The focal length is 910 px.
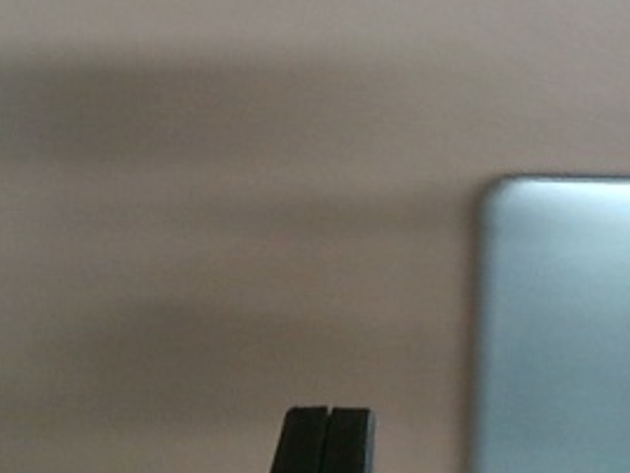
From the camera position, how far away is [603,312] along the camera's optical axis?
0.25 m

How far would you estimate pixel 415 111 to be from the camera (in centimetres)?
24.4

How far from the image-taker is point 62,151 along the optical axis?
25.3 centimetres

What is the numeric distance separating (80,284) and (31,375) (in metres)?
0.03

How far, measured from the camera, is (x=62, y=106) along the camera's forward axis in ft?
0.82

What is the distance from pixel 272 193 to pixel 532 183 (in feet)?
0.23

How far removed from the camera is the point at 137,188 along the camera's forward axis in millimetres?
254

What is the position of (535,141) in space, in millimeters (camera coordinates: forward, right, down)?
(244, 60, -26)

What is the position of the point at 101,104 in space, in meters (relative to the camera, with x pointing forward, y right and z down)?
(0.248, -0.057, -0.036)

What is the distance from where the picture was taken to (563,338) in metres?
0.25

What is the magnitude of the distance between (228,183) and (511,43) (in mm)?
86

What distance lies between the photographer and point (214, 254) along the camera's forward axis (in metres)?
0.26

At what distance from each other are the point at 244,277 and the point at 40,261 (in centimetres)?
5.7

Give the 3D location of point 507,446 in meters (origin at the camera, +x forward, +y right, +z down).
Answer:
(0.263, 0.055, 0.059)

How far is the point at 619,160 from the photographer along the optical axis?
0.24 m

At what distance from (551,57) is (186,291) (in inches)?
4.72

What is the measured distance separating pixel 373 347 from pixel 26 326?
9.8cm

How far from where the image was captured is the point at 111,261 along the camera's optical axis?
0.854ft
